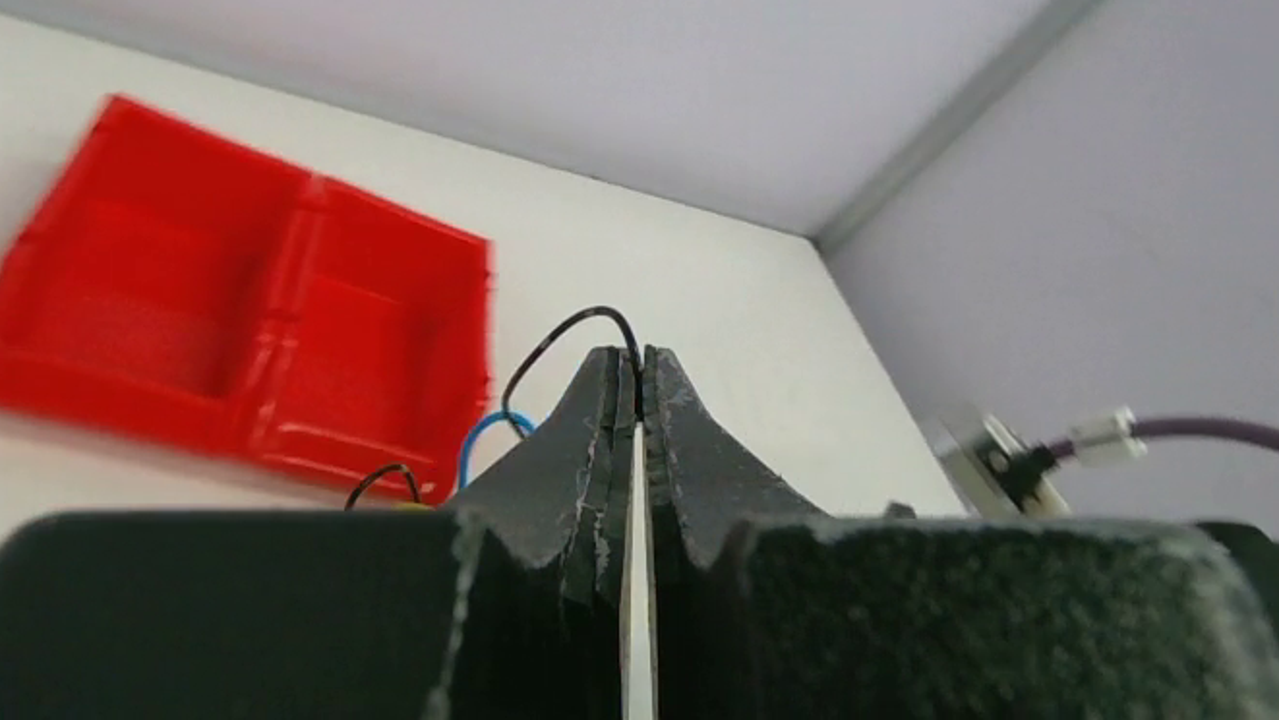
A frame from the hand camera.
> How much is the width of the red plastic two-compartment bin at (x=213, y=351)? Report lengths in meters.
~0.237 meters.
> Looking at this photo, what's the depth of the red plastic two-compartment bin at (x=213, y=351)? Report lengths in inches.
~18.9 inches.
